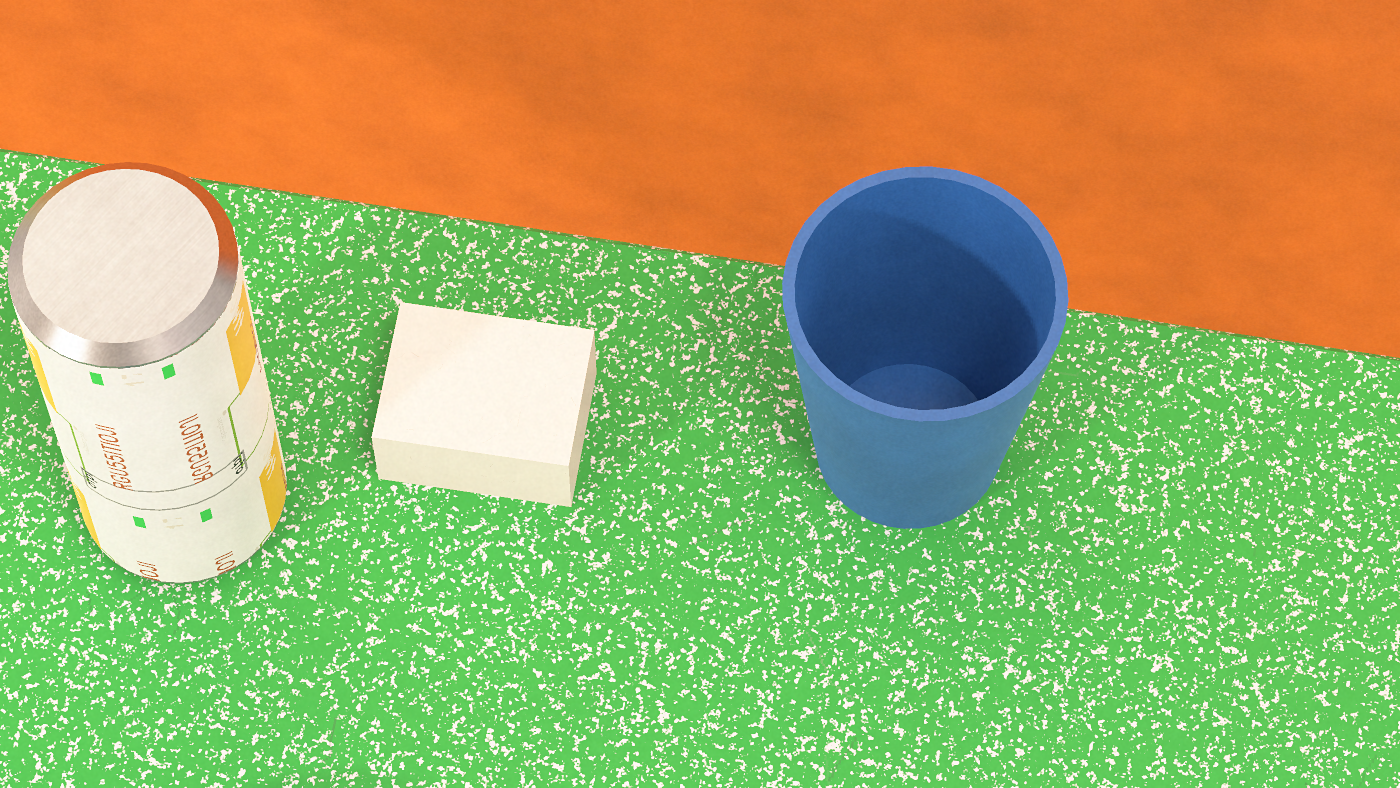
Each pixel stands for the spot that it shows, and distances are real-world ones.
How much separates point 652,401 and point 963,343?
8.3 centimetres

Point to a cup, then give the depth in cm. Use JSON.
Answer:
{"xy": [920, 336], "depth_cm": 106.7}

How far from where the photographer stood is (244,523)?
103.6 cm

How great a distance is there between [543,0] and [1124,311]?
269 mm

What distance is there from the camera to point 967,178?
39.69 inches

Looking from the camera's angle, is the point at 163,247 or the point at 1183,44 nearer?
the point at 163,247

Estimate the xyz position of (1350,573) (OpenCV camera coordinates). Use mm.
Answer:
(167, 46, 1057)

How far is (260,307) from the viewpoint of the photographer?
1.090m

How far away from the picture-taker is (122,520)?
1.020 meters

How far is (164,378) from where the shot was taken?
947 mm

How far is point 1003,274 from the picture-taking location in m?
1.026

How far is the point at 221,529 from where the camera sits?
3.377 feet

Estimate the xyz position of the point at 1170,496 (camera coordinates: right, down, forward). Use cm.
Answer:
(12.1, 2.6, 106.7)

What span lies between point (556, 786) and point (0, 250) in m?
0.213

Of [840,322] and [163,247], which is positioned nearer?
[163,247]

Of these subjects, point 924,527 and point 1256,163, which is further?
point 1256,163

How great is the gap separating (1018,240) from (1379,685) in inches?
5.88

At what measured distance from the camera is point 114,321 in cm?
93.8
